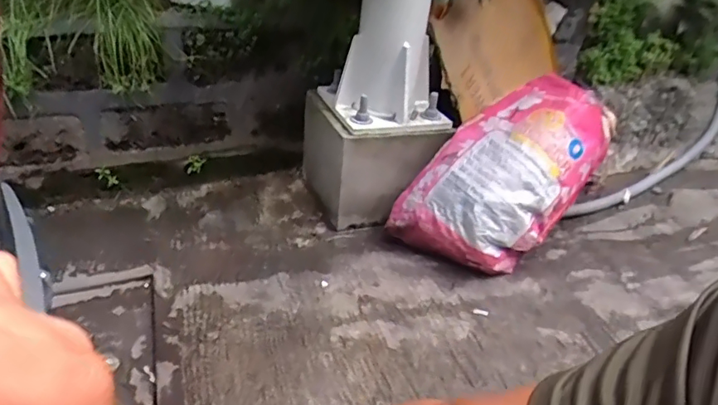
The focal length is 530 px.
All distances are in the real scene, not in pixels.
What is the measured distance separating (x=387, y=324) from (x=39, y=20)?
1.14 m

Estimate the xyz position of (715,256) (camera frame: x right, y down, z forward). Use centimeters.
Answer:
(98.4, 14.7, 146.9)

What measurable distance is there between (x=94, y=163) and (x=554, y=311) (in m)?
1.34

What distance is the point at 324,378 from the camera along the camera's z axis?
1111 mm

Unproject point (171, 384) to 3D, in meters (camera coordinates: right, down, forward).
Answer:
(-0.383, 0.371, 1.087)

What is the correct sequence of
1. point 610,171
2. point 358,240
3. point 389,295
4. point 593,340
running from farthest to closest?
point 610,171 > point 358,240 > point 389,295 > point 593,340

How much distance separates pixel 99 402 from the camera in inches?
5.30

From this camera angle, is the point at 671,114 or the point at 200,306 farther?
the point at 671,114

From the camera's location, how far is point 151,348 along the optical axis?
3.881 ft

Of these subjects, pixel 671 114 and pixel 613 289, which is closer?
pixel 613 289

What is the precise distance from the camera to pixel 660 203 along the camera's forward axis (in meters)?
1.64

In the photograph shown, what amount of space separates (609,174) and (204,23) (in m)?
1.41

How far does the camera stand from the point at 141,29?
1430mm

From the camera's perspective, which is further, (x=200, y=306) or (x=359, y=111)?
(x=359, y=111)

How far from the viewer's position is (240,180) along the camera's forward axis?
173.4 cm

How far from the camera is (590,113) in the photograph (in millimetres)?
1419

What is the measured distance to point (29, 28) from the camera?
1.34 m

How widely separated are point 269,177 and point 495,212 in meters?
0.79

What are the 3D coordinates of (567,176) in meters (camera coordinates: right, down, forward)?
(0.561, -0.070, 1.435)

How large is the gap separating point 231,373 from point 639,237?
119.3cm

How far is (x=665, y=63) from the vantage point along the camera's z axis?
2.05m

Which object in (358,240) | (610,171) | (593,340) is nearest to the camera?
(593,340)

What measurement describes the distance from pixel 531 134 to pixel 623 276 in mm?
437
